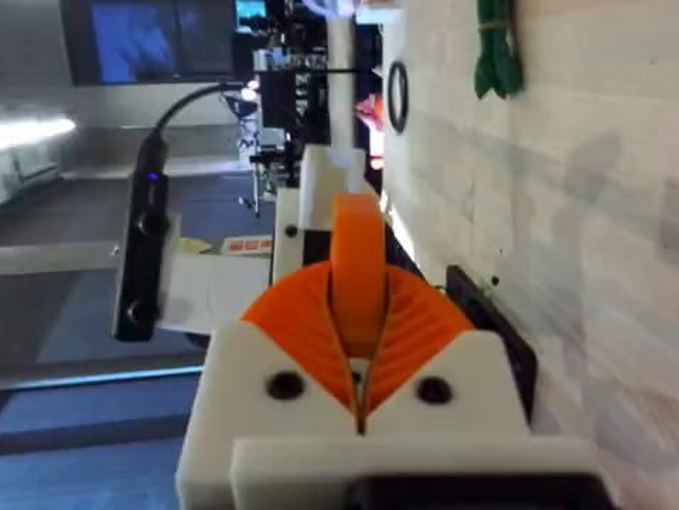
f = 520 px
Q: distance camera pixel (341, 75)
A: Approximately 2.39 metres.
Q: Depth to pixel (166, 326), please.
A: Depth: 0.38 metres.
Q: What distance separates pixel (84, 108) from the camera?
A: It's about 6.93 metres away.
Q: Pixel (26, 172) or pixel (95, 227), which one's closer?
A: That's pixel (95, 227).
